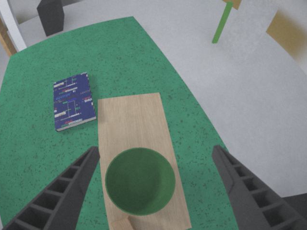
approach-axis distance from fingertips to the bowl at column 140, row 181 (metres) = 0.180
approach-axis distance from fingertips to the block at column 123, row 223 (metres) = 0.071
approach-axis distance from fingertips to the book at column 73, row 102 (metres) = 0.336
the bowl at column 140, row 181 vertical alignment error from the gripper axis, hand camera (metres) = down 0.235
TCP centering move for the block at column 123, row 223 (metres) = left 0.073; down 0.265
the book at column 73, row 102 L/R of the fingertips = left
